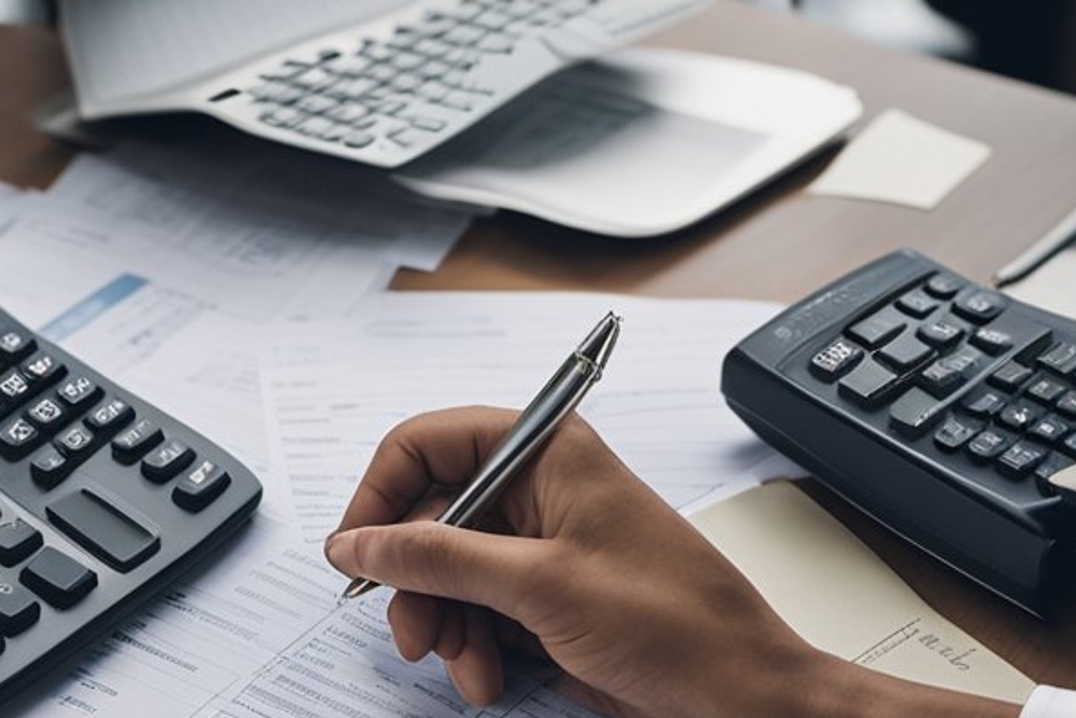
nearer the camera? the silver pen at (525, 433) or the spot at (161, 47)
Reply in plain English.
Between the spot at (161, 47) and the silver pen at (525, 433), the nearer to the camera turns out to be the silver pen at (525, 433).

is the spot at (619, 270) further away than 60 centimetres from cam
yes

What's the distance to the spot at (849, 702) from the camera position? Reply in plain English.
The depth of the spot at (849, 702) is 74.9 centimetres.

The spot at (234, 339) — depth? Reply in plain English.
The spot at (234, 339) has a depth from the camera of 90.5 centimetres.

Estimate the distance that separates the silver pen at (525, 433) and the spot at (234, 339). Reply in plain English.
The distance separating the silver pen at (525, 433) and the spot at (234, 339) is roughly 15.0 centimetres.

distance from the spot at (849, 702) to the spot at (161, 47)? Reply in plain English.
In the real scene, the spot at (849, 702) and the spot at (161, 47) are separated by 38.0 centimetres, point to point.

